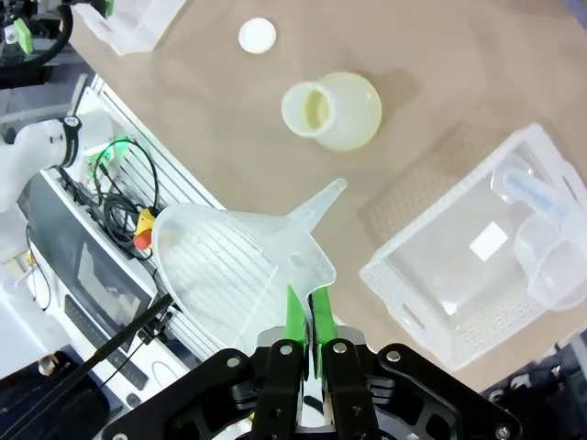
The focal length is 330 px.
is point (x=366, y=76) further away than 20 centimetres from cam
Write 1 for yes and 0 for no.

1

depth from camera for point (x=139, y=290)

About 78.9 centimetres.

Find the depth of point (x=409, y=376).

Maybe 8.9 centimetres.

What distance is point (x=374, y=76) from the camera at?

About 39.6 centimetres.

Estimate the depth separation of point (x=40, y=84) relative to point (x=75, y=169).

Approximately 106.5 centimetres.

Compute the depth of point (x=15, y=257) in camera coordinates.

Roughly 191.0 centimetres from the viewpoint.

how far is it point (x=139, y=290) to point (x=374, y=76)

It's about 73.7 centimetres.

